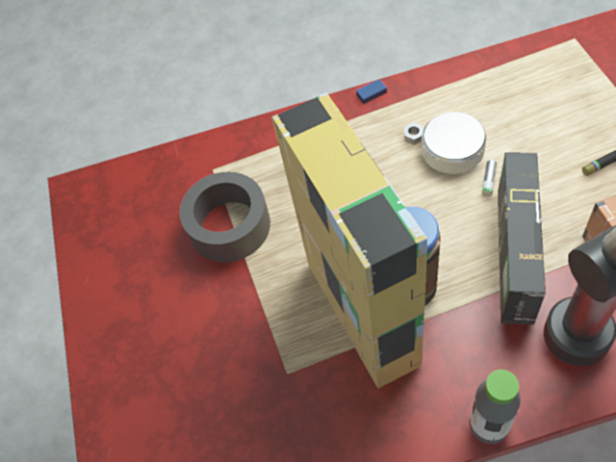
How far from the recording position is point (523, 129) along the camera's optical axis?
0.992 metres

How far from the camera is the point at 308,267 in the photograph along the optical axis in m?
0.920

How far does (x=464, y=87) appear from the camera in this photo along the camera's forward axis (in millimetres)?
1043

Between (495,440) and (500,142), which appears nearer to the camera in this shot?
(495,440)

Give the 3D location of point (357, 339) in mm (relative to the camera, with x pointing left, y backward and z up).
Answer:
(-55, -803, -121)

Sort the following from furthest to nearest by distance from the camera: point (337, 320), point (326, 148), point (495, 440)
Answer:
1. point (337, 320)
2. point (495, 440)
3. point (326, 148)

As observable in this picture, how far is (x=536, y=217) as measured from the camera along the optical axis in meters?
0.821

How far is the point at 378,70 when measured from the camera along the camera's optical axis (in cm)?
195.2

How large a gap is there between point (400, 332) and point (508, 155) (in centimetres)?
28.5

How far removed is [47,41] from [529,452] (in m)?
1.758

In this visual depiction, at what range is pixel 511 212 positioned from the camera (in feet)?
2.716

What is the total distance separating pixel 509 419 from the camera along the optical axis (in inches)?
27.98

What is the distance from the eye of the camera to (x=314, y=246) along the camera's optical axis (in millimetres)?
796

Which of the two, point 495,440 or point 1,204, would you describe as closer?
point 495,440

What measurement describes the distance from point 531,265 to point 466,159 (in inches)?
7.94

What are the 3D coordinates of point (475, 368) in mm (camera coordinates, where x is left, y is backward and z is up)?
(-193, -827, -158)

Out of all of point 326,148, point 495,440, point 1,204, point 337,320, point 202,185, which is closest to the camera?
point 326,148

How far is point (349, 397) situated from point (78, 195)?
1.606 feet

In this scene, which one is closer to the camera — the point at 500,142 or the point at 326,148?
the point at 326,148

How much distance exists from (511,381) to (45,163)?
1563 millimetres

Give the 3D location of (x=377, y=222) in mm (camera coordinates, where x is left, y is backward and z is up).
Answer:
(-58, -600, 7)

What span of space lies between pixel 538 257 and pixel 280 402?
13.21 inches

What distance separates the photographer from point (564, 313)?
2.646 ft
